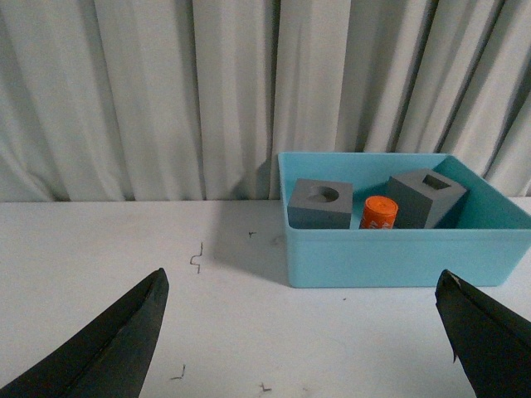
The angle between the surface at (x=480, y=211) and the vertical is 11 deg.
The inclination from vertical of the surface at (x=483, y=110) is 5 deg.
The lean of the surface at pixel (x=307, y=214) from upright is 2 deg.
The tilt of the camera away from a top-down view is 59 deg.
